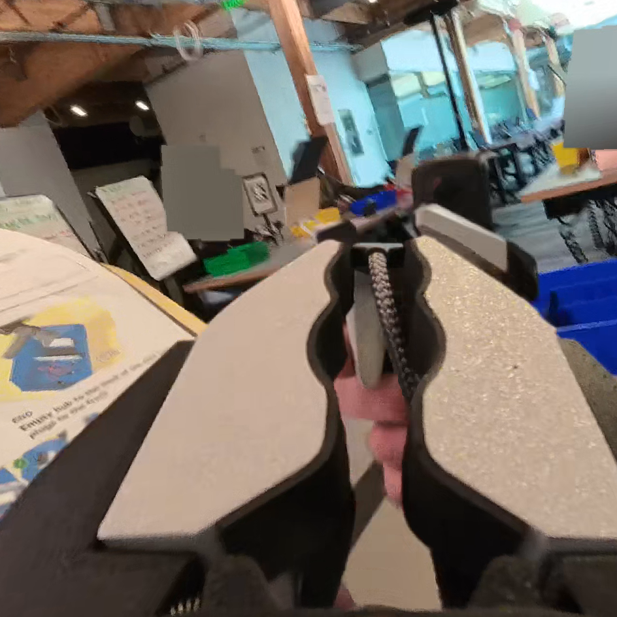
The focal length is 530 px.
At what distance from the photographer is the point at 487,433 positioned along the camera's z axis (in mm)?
73

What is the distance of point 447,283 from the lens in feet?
0.34

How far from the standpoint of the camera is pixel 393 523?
49.0 cm

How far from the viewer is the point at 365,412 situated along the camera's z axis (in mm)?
227

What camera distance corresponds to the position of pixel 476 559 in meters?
0.07

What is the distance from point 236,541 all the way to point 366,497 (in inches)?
20.16

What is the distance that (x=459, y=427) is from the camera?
7.5 centimetres

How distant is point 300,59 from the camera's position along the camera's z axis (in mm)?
4598

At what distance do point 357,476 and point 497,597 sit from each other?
0.55 metres

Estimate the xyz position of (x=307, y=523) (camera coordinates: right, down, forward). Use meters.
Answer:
(0.001, 0.029, 0.072)

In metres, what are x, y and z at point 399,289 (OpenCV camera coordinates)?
(0.025, -0.005, 0.136)

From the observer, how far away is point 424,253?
0.12m

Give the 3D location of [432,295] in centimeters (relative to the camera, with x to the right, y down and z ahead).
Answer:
(2.6, -0.3, 10.1)

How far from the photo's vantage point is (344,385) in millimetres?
230
